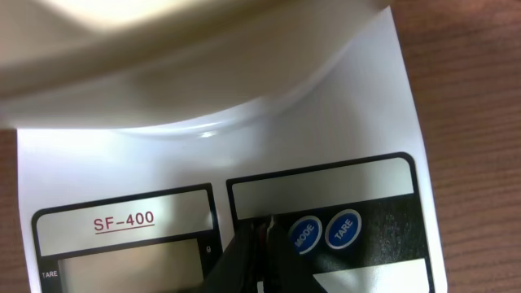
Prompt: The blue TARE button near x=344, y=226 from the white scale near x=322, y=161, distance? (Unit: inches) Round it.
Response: That's roughly 1 in.

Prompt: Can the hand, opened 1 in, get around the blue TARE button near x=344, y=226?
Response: yep

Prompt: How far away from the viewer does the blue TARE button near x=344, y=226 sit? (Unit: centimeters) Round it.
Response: Around 9 cm.

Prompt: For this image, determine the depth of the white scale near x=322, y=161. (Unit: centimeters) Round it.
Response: I'd estimate 9 cm.

